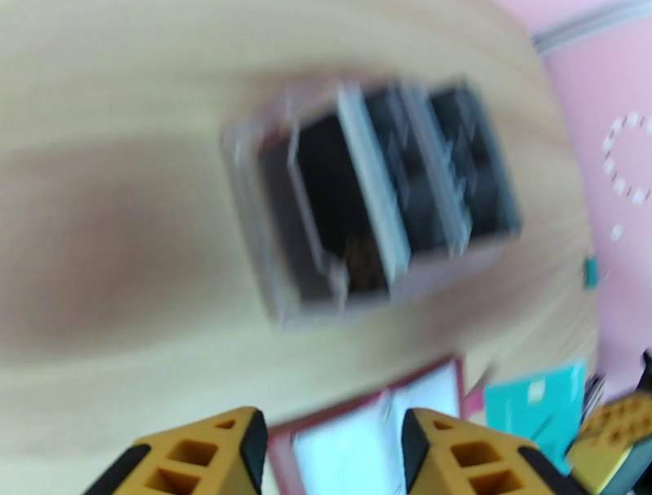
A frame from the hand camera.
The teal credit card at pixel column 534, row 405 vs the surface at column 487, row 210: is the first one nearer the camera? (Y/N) Y
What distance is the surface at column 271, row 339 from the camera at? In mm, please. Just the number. 173
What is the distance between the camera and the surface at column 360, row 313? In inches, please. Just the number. 8.0
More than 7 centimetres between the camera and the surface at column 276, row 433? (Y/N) Y
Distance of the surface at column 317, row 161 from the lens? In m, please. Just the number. 0.145
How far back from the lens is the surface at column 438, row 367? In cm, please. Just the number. 23.2
